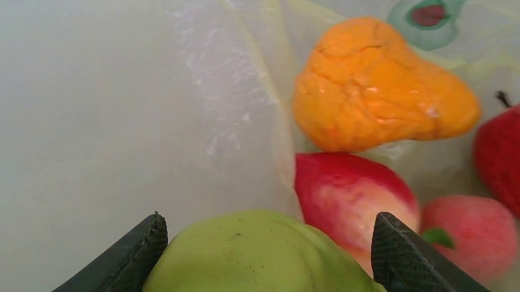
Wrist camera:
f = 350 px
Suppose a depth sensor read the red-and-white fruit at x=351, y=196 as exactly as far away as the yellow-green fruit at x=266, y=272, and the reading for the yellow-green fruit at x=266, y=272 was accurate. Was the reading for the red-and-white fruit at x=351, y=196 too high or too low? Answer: too low
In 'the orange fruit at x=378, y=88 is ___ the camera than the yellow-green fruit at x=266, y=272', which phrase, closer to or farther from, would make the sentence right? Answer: farther from
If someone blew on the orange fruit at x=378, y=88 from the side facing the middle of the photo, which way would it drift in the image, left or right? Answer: right
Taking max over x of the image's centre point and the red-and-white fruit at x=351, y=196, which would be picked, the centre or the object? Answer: the object
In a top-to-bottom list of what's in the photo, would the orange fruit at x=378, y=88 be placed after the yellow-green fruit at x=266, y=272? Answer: no
